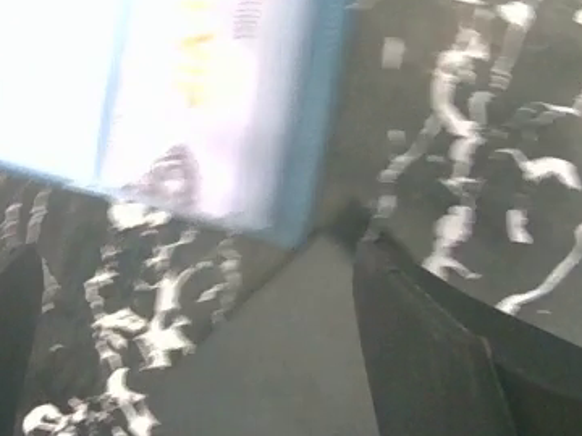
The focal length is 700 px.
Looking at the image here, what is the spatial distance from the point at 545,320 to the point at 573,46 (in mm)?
88

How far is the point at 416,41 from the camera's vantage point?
236 millimetres

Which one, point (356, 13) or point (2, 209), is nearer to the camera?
point (356, 13)

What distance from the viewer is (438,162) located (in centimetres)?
24.1

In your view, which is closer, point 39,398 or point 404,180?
point 404,180

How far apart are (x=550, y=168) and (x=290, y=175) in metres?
0.08

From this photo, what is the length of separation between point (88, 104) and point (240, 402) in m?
0.12

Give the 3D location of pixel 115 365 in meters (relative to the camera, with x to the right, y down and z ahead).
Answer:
(-0.074, 0.062, 0.292)

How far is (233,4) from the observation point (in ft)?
0.77

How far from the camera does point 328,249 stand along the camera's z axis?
231 millimetres

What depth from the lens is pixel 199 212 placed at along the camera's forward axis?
251 mm

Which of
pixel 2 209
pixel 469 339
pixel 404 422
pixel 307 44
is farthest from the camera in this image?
pixel 2 209

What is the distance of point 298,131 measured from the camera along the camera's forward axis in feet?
0.79

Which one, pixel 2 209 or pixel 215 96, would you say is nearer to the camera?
pixel 215 96

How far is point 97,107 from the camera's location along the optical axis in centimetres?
26.2

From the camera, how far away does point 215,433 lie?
253mm

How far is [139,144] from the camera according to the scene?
0.840 ft

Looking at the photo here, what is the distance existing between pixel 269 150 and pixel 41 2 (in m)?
0.11

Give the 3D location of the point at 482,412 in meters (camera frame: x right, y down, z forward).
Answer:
(0.022, 0.023, 0.088)

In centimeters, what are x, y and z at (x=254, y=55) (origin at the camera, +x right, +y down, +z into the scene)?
(-1.3, -5.5, 23.5)

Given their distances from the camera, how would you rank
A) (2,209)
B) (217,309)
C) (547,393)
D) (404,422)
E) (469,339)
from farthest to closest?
(2,209) > (217,309) > (404,422) > (469,339) > (547,393)

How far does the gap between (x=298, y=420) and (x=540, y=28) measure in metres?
0.15

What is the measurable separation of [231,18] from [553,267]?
0.436 ft
